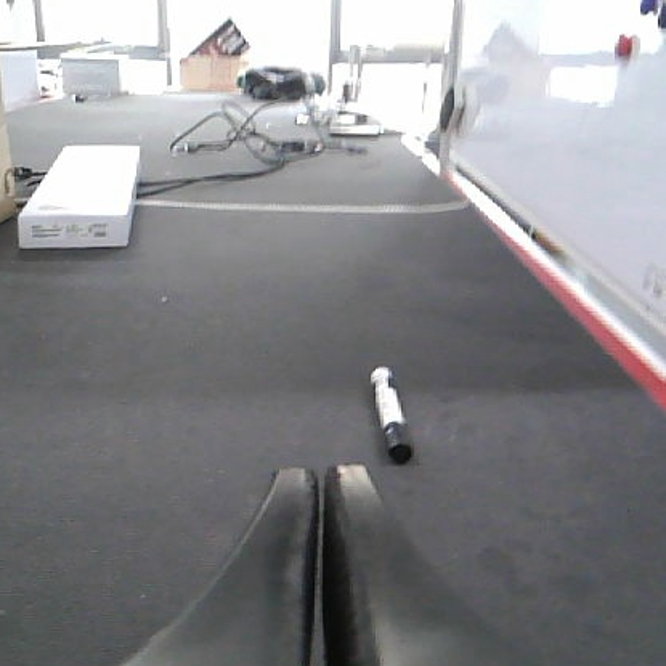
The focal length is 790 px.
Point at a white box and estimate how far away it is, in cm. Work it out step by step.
Position in the image: (82, 204)
Opposite edges: (32, 197), (135, 197)
Span in pixels = 135 − 32 = 103 px
Real span ≈ 14.2 cm
Distance from the camera = focal length × real span / span in pixels = 790 × 14.2 / 103 = 108.9 cm
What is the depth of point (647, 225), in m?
0.81
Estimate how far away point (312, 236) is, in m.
1.17
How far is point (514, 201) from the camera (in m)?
1.27
